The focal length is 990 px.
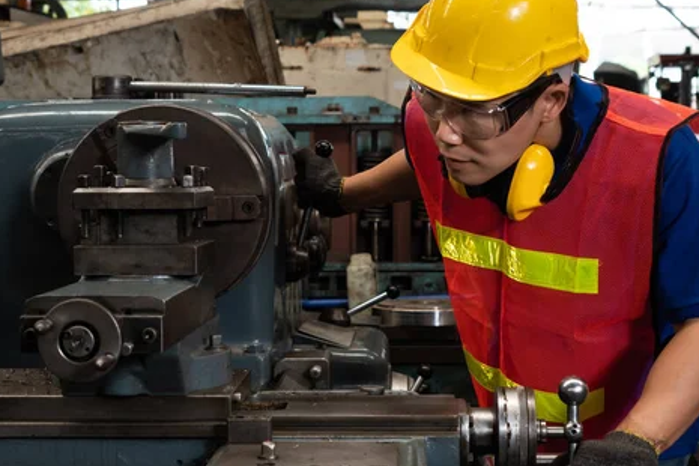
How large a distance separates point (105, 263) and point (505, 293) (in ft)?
2.06

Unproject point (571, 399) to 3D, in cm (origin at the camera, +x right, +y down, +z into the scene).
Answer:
(25, 19, 110)

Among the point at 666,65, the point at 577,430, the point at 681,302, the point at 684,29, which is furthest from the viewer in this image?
the point at 684,29

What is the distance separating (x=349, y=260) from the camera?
2839 millimetres

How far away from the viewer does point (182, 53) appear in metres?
3.29

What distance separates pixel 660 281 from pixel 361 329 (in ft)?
2.17

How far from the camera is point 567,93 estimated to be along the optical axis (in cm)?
135

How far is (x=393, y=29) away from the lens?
5796 mm

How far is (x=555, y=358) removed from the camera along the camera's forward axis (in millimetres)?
1446

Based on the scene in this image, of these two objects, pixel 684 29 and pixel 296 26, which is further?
pixel 684 29

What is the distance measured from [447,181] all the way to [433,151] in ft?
0.22

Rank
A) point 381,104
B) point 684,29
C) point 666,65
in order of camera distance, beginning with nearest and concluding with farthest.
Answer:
point 381,104 < point 666,65 < point 684,29

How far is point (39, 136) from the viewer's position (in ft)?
4.74

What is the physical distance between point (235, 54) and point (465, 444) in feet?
7.91

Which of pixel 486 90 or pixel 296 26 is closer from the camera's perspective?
pixel 486 90

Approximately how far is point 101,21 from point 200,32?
32cm

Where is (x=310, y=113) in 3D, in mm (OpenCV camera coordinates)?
(-115, -351, 2917)

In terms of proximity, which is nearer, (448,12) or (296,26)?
(448,12)

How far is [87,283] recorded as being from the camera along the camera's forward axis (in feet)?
3.57

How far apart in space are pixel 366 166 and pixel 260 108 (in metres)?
0.37

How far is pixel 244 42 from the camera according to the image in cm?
332

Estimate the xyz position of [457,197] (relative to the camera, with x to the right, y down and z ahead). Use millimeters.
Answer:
(168, -55, 1531)

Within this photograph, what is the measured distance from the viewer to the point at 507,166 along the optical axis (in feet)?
4.38
